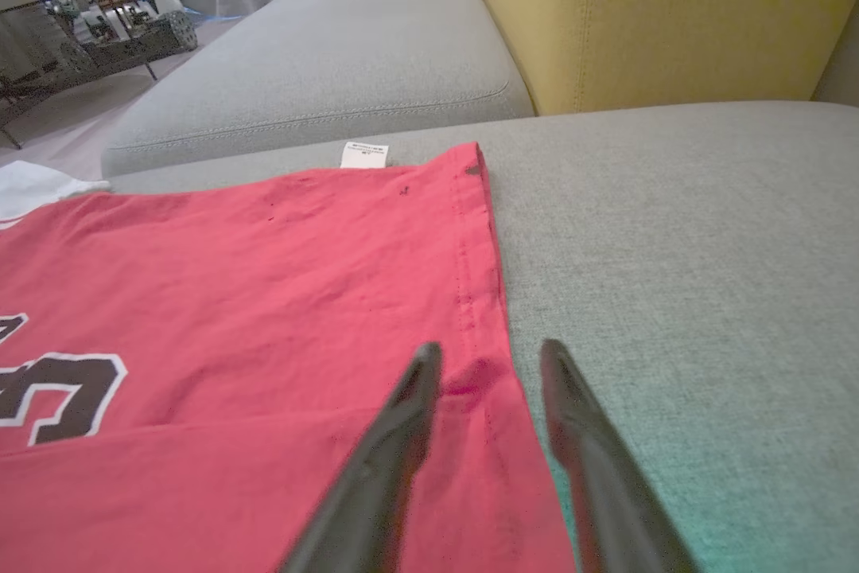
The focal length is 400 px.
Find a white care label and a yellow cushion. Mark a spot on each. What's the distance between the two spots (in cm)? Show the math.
White care label: at (365, 156), depth ≈ 24.1 cm
Yellow cushion: at (608, 54), depth ≈ 37.6 cm
Difference across the image ≈ 24.0 cm
Depth difference = 37.6 - 24.1 = 13.5 cm
Distance = sqrt(difference across the image^2 + depth difference^2) = sqrt(24.0^2 + 13.5^2) = 27.5 cm
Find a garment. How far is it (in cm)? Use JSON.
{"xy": [234, 307], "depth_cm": 15.8}
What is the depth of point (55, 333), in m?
0.15
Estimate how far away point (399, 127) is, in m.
0.47
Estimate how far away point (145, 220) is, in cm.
20.5
